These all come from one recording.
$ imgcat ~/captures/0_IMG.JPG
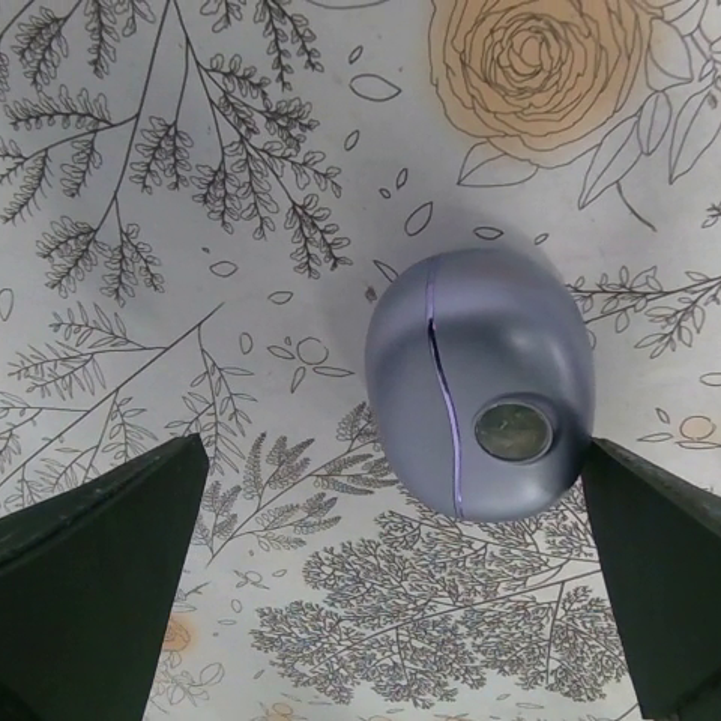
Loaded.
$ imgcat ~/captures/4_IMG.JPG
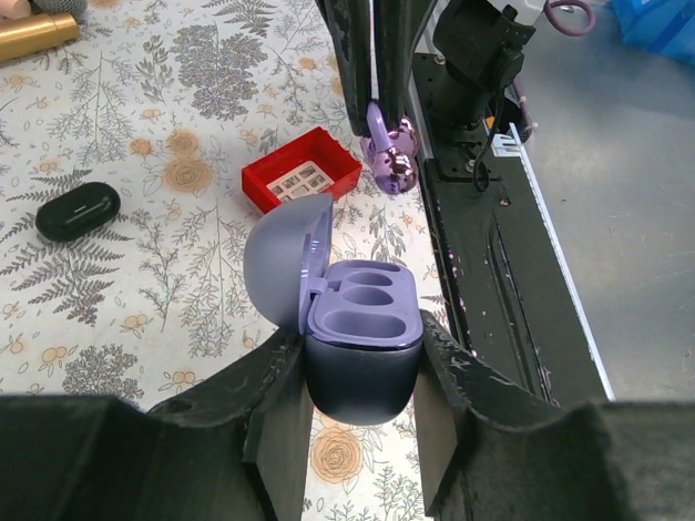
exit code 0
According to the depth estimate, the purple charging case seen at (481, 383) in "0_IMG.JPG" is thirteen centimetres from the camera.
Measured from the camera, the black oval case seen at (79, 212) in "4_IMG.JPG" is thirty-nine centimetres away.
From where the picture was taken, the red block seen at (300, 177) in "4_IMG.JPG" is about forty-eight centimetres away.
